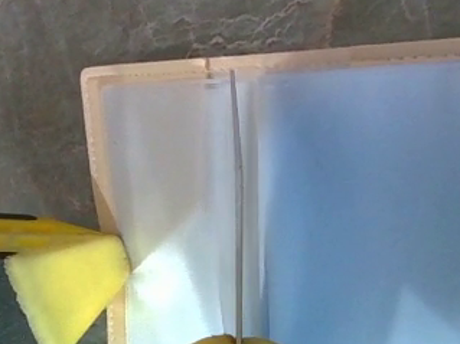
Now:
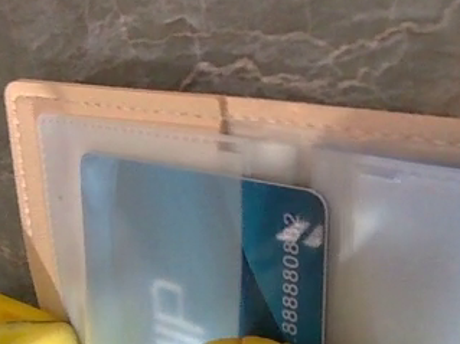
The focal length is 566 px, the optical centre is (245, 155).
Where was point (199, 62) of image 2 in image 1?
[193, 43]
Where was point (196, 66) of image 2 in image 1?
[192, 46]
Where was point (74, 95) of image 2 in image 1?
[122, 71]
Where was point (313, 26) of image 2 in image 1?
[252, 9]
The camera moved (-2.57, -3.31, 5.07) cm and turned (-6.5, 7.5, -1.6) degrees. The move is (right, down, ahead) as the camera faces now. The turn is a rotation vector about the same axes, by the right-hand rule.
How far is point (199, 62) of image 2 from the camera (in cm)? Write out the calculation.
Same point in image 1: (193, 43)
Lens distortion: small
Without the rotation = (193, 43) rotated by (6.5, -7.5, 1.6) degrees = (118, -31)
Disparity in y = -31 − 62 = -93 px
Pixels from centre = -31 − 155 = -186 px
Depth = (focal length × move down − pixels from centre × move ahead) ÷ disparity = (566 × (-3.31) − (-186) × 5.07) ÷ (-93) = (-1873.46 − (-943.02)) ÷ (-93) = -930.44 ÷ (-93) = 10.0 cm
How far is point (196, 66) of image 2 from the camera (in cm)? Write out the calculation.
Same point in image 1: (192, 46)
Lens distortion: small
Without the rotation = (192, 46) rotated by (6.5, -7.5, 1.6) degrees = (117, -28)
Disparity in y = -28 − 66 = -94 px
Pixels from centre = -28 − 155 = -183 px
Depth = (focal length × move down − pixels from centre × move ahead) ÷ disparity = (566 × (-3.31) − (-183) × 5.07) ÷ (-94) = (-1873.46 − (-927.81)) ÷ (-94) = -945.65 ÷ (-94) = 10.1 cm
